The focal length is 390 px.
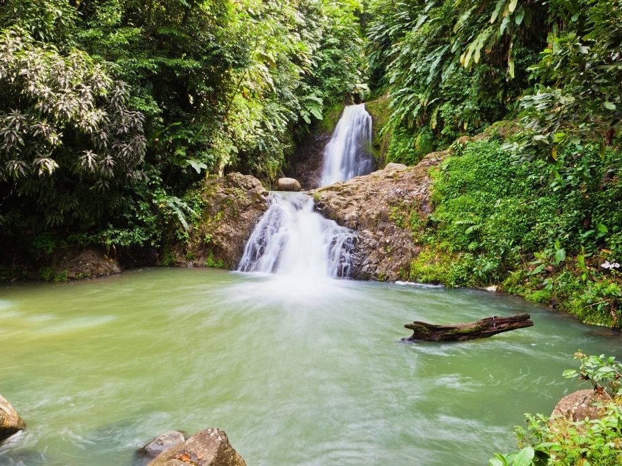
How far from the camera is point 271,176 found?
16.3m

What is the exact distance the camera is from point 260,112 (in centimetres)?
1374

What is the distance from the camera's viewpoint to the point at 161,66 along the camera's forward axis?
35.0 feet

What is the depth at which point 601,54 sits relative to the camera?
13.5 feet

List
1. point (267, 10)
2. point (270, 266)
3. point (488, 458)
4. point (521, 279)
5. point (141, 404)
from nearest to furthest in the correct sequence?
point (488, 458) → point (141, 404) → point (521, 279) → point (270, 266) → point (267, 10)

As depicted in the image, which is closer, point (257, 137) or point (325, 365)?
point (325, 365)

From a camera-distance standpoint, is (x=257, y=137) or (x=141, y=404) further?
(x=257, y=137)

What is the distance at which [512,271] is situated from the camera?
753cm

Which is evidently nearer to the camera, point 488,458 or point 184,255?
point 488,458

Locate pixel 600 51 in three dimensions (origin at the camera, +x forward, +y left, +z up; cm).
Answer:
(410, -309, 194)

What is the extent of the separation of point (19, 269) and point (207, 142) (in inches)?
230

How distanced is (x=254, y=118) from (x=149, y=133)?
13.0 ft

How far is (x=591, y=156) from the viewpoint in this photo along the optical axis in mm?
6607

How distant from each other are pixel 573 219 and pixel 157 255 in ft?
33.3

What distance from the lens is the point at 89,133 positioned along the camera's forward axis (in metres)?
8.30

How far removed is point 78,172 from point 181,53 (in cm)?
489

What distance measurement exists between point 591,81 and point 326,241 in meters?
6.99

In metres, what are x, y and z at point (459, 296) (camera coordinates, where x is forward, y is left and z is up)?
(7.38, -2.83, -1.22)

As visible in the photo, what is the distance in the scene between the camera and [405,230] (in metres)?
9.56

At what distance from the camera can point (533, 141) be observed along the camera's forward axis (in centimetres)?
480

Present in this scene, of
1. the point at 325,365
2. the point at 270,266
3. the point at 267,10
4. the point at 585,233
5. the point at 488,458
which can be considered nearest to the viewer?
the point at 488,458

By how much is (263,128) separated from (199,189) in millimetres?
4969

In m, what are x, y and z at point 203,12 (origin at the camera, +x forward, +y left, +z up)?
(11.40, 3.17, 6.49)
